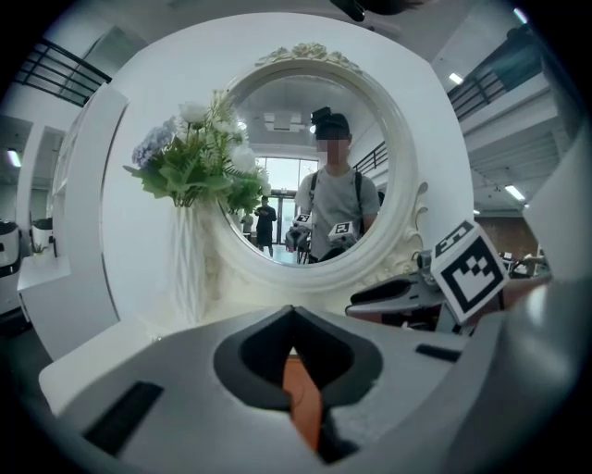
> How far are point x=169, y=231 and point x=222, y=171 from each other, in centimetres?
13cm
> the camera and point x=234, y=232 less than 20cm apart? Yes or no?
No
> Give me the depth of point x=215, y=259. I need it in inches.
11in
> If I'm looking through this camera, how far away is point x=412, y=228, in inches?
11in
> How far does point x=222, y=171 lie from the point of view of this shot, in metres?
0.19m
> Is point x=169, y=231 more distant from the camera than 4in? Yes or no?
Yes
